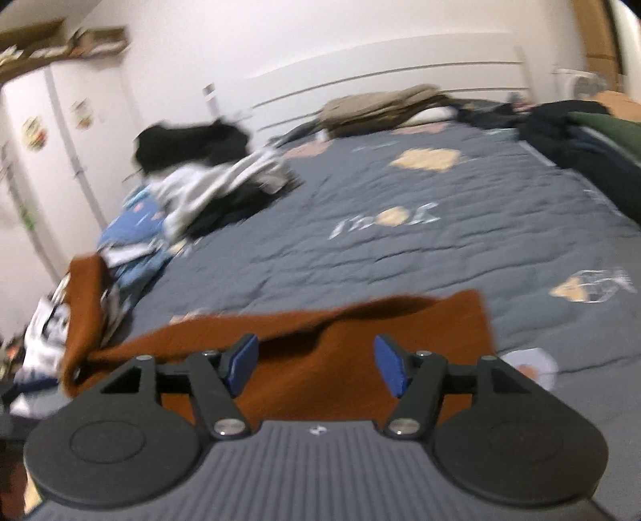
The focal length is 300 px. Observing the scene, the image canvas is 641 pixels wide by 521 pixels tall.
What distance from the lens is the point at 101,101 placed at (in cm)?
164.2

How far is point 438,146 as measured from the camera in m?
0.889

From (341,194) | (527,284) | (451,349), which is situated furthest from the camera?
(341,194)

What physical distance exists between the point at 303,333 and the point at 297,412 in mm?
87

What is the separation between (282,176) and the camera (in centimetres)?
81.5

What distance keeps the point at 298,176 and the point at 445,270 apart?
721 millimetres

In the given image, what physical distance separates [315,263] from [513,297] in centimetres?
29.9

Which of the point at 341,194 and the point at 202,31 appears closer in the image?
the point at 341,194

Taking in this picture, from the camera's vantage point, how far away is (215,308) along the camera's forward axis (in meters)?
0.449

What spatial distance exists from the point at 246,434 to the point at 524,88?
1.991 meters

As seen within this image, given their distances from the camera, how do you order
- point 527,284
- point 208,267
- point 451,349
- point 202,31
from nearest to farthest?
point 451,349 → point 527,284 → point 208,267 → point 202,31

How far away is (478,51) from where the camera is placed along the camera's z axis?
1161mm

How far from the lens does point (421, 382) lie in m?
0.075

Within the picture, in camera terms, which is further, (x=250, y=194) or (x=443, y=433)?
(x=250, y=194)

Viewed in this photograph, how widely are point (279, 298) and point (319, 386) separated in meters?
0.193

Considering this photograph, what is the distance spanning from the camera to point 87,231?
5.428 feet

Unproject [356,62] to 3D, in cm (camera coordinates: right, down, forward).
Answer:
(21.8, -117.7, 139.3)

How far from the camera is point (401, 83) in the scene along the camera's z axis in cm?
139.9

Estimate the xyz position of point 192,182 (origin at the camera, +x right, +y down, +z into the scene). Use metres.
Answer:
(-0.338, -0.235, 0.734)

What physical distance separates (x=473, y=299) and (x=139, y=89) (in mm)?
2787

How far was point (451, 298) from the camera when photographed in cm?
28.4

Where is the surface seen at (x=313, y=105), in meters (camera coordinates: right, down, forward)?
(-0.025, -0.985, 1.603)

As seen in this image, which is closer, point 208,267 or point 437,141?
point 208,267
